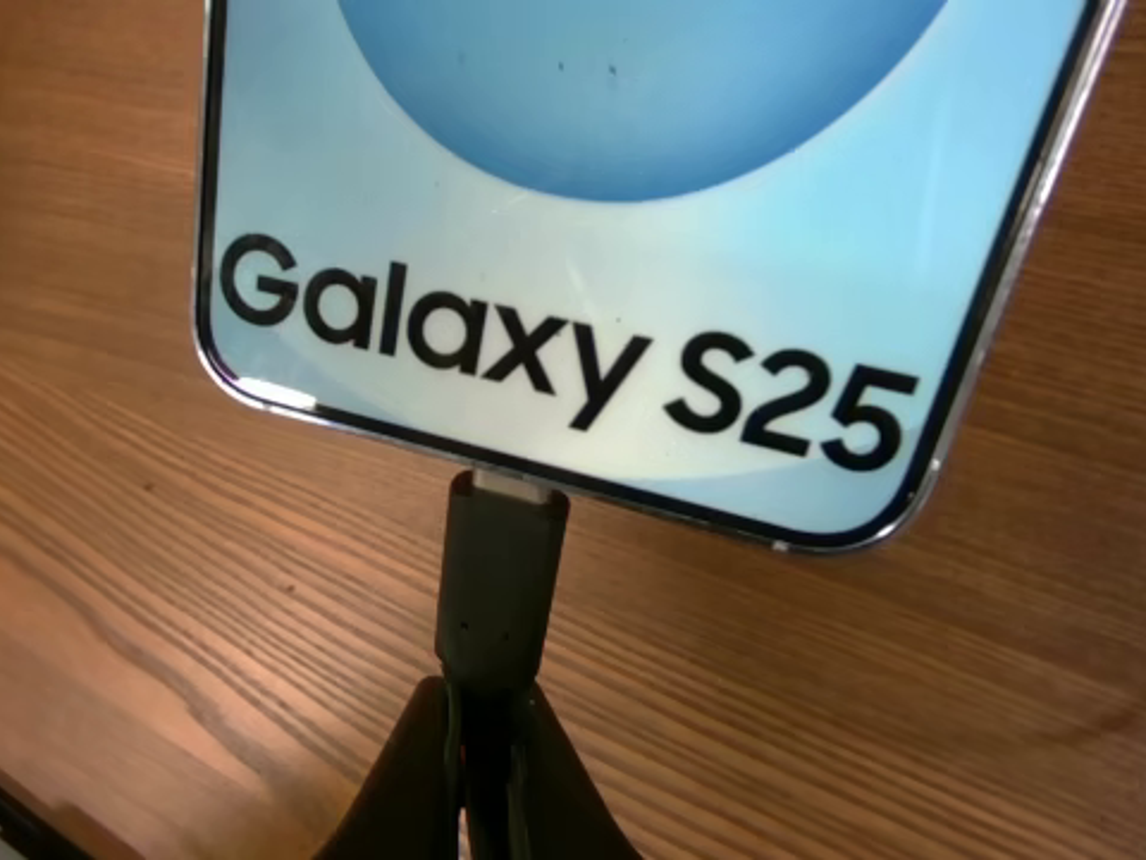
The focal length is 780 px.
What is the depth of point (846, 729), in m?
0.264
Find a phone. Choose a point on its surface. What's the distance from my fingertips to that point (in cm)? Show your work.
Where the fingertips would meet: at (480, 712), depth: about 9.5 cm
Phone: at (614, 237), depth: about 6.3 cm
Forward = object depth - fingertip depth = 6.3 - 9.5 = -3.2 cm
Right of the fingertips: about 1.1 cm
Down from the fingertips: about -5.0 cm
Distance = sqrt(forward^2 + right^2 + down^2) = sqrt((-3.2)^2 + 1.1^2 + (-5.0)^2) = 6.0 cm
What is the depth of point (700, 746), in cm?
28.3
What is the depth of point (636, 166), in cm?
6.1
